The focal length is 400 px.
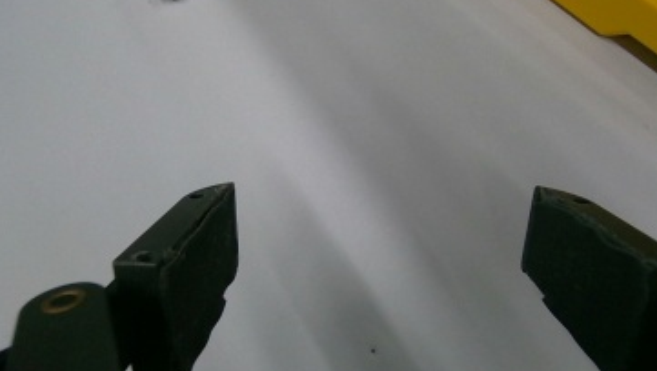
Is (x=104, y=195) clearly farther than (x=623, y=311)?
Yes

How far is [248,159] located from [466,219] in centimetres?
8.6

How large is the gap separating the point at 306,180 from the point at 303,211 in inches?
0.49

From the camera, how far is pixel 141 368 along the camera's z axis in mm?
68

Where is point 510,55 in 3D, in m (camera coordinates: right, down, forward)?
(0.079, -0.057, 0.167)

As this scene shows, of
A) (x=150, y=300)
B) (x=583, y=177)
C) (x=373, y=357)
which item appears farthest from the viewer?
(x=583, y=177)

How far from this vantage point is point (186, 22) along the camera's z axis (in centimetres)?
19.1

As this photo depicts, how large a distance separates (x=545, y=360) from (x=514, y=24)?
13.9 centimetres

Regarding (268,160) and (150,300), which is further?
(268,160)

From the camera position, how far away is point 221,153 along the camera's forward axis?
6.27 inches

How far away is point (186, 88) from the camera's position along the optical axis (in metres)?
0.17

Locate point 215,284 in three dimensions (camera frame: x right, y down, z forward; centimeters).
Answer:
(-2.3, 2.0, 8.2)

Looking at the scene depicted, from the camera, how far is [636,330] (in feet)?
0.21

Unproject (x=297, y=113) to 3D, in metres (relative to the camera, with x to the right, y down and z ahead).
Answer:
(-0.013, -0.030, 0.163)

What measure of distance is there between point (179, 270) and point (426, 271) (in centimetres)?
8.9

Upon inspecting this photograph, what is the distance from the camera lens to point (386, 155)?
0.15 meters

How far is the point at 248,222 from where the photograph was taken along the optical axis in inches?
5.77

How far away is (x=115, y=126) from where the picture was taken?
17.0 centimetres

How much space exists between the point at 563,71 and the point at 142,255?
0.17m

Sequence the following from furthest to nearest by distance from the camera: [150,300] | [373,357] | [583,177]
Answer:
[583,177] > [373,357] > [150,300]

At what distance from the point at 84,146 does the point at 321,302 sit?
0.391 ft

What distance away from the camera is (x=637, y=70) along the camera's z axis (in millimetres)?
162

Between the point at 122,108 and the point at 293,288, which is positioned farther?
the point at 122,108
